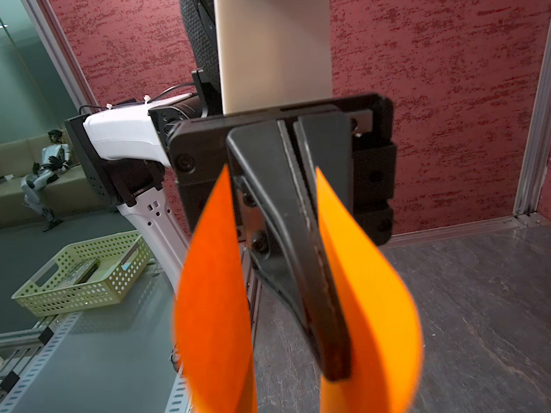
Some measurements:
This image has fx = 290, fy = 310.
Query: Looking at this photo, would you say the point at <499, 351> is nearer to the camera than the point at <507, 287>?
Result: Yes.
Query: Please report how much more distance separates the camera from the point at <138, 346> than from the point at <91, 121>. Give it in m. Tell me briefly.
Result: Just about 0.278 m.
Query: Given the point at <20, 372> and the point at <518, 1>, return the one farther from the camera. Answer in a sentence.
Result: The point at <20, 372> is farther.
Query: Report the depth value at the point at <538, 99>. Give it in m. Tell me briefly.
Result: Approximately 0.610 m.
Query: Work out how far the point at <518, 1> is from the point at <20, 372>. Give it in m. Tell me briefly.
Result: ~1.268 m
